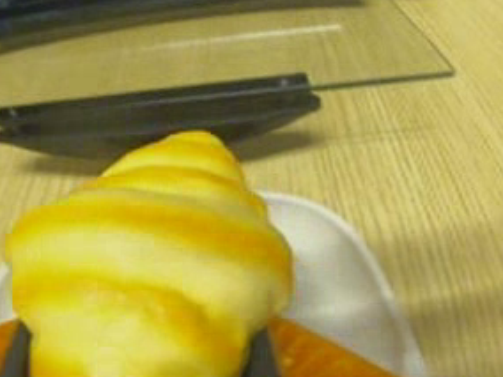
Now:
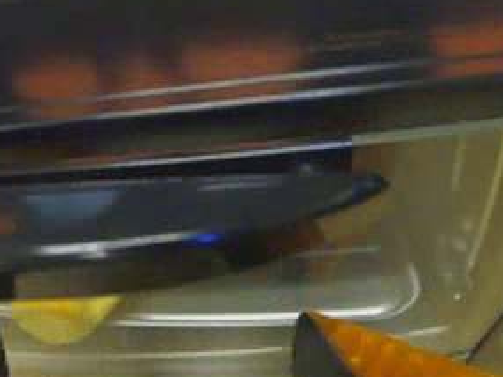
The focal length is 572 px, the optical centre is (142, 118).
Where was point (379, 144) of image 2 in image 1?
out of view
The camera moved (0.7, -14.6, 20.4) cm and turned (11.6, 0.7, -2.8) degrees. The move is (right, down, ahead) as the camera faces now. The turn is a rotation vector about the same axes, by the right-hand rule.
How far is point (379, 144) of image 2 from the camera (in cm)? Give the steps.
Same point in image 1: out of view, so can't triangulate
Depth ≈ 13.0 cm
